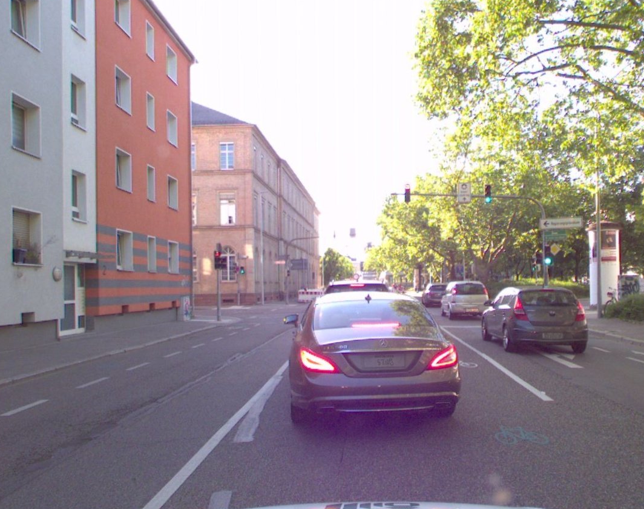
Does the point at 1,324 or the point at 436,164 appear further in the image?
the point at 436,164

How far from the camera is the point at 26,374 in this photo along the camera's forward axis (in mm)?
11053

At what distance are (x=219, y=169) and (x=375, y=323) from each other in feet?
134

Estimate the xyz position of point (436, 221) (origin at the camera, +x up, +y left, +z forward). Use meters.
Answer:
(3.12, -11.25, 56.39)

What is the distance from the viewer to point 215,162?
1804 inches

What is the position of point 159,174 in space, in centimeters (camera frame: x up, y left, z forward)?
(317, 646, 2449)

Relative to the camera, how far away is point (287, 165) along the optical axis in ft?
195

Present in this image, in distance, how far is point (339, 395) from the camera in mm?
5628

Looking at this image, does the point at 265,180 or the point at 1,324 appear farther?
the point at 265,180

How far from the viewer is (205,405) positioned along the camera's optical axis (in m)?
7.74

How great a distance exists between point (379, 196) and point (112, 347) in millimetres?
57996

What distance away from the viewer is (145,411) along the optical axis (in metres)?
7.55

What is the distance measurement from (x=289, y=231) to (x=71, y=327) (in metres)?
44.5

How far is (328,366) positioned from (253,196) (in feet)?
133

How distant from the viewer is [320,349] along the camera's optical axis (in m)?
5.80

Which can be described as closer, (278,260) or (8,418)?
(8,418)

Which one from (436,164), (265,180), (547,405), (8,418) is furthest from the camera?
(265,180)

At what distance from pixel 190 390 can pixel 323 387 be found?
401 cm

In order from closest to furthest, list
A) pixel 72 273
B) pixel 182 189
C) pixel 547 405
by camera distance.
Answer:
pixel 547 405 → pixel 72 273 → pixel 182 189

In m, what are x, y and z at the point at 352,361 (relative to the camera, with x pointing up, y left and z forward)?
(-1.04, -0.32, 5.71)

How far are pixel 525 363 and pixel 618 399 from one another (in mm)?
3450

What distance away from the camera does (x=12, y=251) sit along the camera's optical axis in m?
14.6

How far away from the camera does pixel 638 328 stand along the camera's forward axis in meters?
16.9
